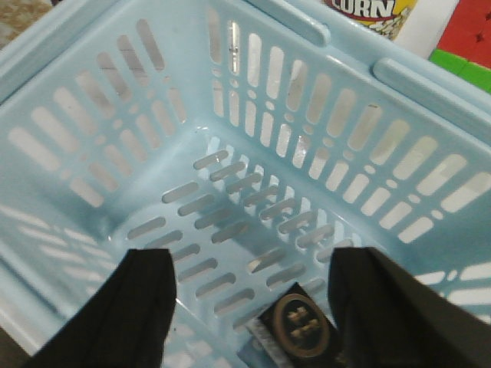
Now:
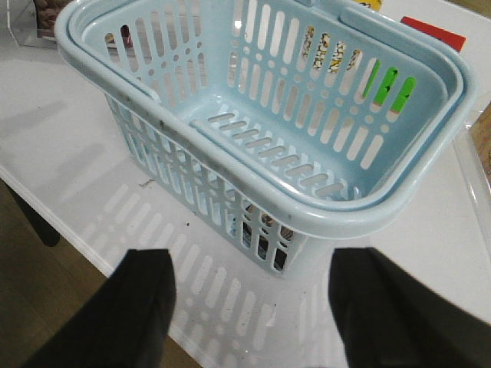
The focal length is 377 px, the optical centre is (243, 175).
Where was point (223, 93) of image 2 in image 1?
[211, 123]
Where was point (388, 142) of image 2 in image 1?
[441, 229]
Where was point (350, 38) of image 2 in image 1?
[390, 104]
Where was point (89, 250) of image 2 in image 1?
out of view
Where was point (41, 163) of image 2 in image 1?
out of view
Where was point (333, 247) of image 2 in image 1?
hidden
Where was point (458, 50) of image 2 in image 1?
out of view
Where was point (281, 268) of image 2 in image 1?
out of view
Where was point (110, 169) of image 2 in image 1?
hidden
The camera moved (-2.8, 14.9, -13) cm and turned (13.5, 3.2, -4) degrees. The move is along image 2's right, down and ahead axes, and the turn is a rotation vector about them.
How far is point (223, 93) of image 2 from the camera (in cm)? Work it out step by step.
In image 1: (211, 123)
Lens distortion: small
Without the rotation = (211, 123) rotated by (-13.5, -3.2, 4) degrees = (190, 209)
Disparity in y = 209 - 93 = 116 px
Pixels from centre = 209 - 175 = 34 px
Depth = (focal length · move down - pixels from centre · move ahead) / disparity = (377 · 14.9 - 34 · (-13)) / 116 = (5617.3 - (-442)) / 116 = 6059.3 / 116 = 52.2 cm
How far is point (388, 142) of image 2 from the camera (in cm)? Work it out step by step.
In image 1: (441, 229)
Lens distortion: small
Without the rotation = (441, 229) rotated by (-13.5, -3.2, 4) degrees = (420, 336)
Disparity in y = 336 - 142 = 194 px
Pixels from centre = 336 - 175 = 161 px
Depth = (focal length · move down - pixels from centre · move ahead) / disparity = (377 · 14.9 - 161 · (-13)) / 194 = (5617.3 - (-2093)) / 194 = 7710.3 / 194 = 39.7 cm
